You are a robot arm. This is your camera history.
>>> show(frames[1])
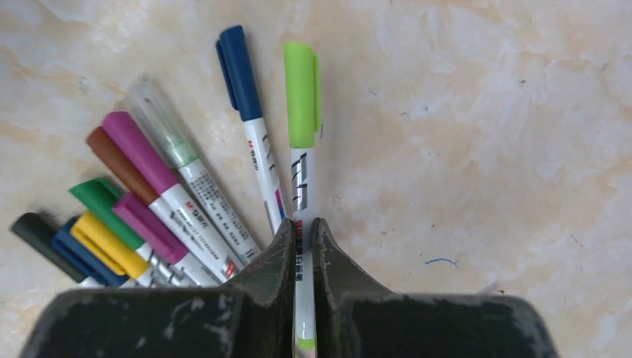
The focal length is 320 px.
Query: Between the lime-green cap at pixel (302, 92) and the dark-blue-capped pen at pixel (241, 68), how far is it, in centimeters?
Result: ~3.6 cm
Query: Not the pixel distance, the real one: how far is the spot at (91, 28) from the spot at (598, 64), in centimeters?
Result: ~25.7 cm
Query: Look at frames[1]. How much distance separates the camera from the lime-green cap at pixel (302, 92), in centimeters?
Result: ~13.1 cm
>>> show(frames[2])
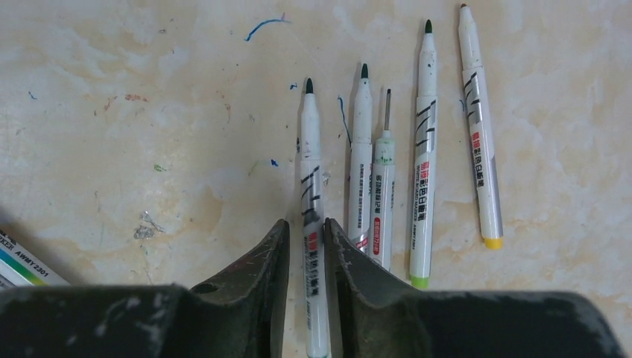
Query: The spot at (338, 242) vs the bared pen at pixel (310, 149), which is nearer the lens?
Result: The spot at (338, 242)
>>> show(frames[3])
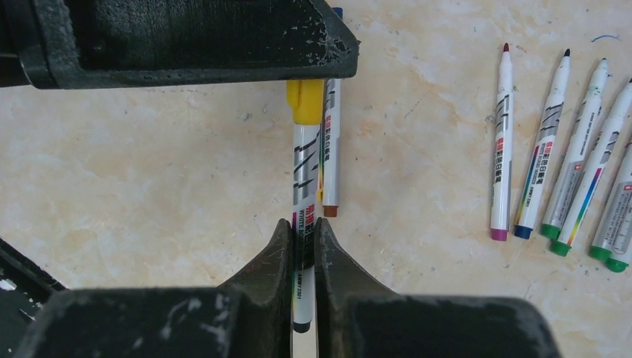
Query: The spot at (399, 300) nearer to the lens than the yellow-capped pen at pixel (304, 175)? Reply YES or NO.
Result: YES
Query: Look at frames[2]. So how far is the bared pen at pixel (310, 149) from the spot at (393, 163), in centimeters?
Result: ~4.0 cm
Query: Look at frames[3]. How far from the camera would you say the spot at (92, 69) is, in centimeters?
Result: ~7.1 cm
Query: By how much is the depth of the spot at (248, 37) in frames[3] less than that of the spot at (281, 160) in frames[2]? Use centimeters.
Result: 5.8 cm
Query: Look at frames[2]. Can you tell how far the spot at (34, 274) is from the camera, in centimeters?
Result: ~12.2 cm
